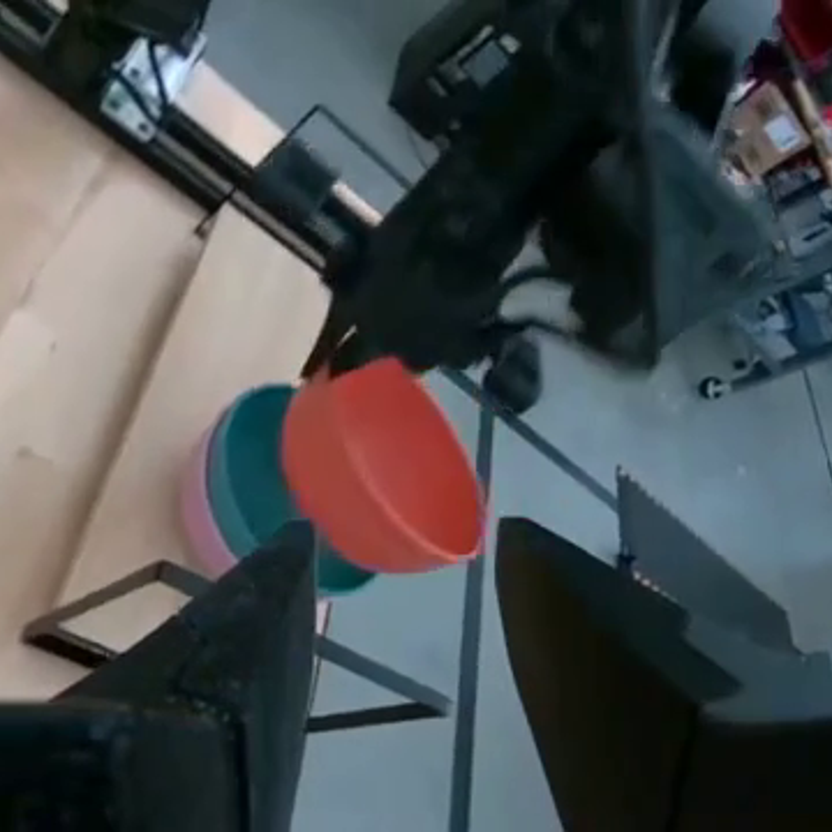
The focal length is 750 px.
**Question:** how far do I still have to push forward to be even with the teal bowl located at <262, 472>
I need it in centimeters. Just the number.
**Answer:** 32.9

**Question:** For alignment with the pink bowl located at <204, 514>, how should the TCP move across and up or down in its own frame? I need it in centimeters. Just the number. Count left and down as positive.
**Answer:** [+8.9, +16.1]

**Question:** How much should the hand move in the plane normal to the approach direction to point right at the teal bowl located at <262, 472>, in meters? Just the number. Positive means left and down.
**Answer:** [+0.053, +0.138]

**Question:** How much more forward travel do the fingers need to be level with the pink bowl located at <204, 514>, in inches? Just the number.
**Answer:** 12.5

